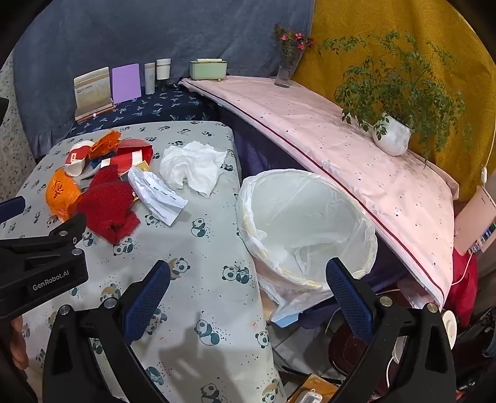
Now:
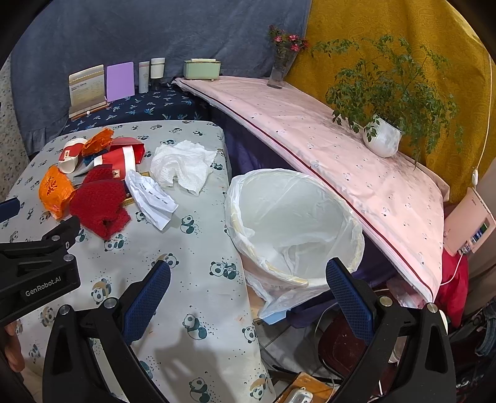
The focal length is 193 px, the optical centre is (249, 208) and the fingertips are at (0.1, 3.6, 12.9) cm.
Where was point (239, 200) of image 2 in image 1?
[251, 202]
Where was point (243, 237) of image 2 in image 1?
[256, 240]
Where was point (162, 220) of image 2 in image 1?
[170, 216]
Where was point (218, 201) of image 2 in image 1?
[229, 203]
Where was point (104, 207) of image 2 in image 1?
[111, 212]
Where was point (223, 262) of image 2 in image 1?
[236, 266]
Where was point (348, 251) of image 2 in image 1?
[361, 252]
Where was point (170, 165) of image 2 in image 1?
[179, 167]
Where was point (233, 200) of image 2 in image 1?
[245, 202]
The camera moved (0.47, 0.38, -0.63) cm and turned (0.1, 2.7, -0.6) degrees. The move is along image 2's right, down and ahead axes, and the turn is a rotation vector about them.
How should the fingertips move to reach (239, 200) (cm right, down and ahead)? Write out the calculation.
Match in image 1: (251, 202)
Lens distortion: small
With the camera's turn undone = (251, 202) rotated by (-0.1, -2.7, 0.6) degrees = (242, 202)
Shift in x = 242 - 239 = 3 px, too small to triangulate
Depth by eye ≈ 30.5 cm
Right of the camera = (x - centre x) × depth / focal length = (239 - 249) × 30.5 / 193 = -1.6 cm
Down from the camera = (y - centre y) × depth / focal length = (200 - 208) × 30.5 / 193 = -1.3 cm
From the fingertips = (right, down, depth) - fingertips = (-1.6, -1.3, 30.5) - (0.1, 3.6, 12.9) = (-1.7, -4.9, 17.6) cm
Between the fingers? no
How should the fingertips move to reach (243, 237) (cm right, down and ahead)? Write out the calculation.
Match in image 1: (256, 240)
Lens distortion: small
With the camera's turn undone = (256, 240) rotated by (-0.1, -2.7, 0.6) degrees = (247, 240)
Shift in x = 247 - 243 = 4 px, too small to triangulate
Depth by eye ≈ 26.1 cm
Right of the camera = (x - centre x) × depth / focal length = (243 - 249) × 26.1 / 193 = -0.8 cm
Down from the camera = (y - centre y) × depth / focal length = (237 - 208) × 26.1 / 193 = 3.9 cm
From the fingertips = (right, down, depth) - fingertips = (-0.8, 3.9, 26.1) - (0.1, 3.6, 12.9) = (-0.9, 0.3, 13.2) cm
Between the fingers? no
